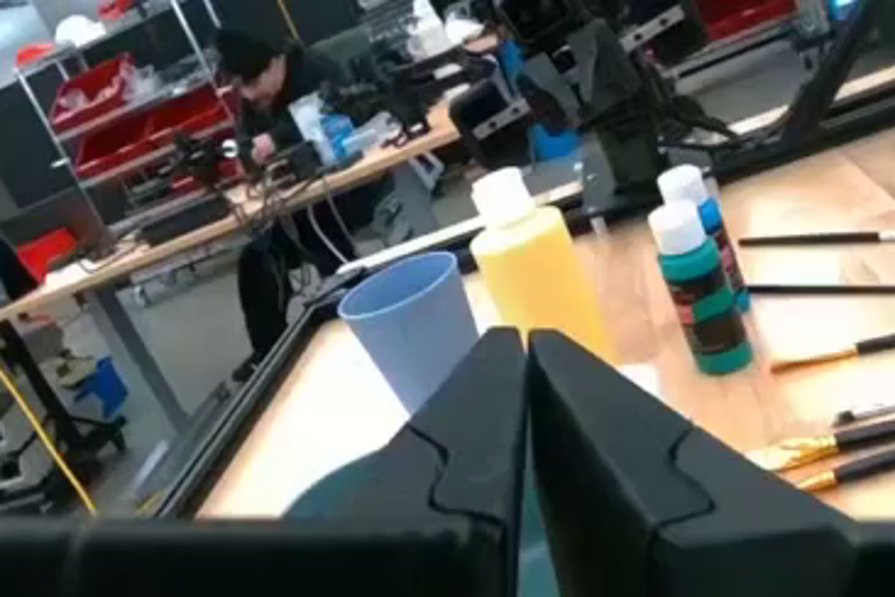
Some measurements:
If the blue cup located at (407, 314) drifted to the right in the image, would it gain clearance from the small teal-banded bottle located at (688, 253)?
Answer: no
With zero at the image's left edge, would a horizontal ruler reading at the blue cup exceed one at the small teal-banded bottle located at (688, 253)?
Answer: no
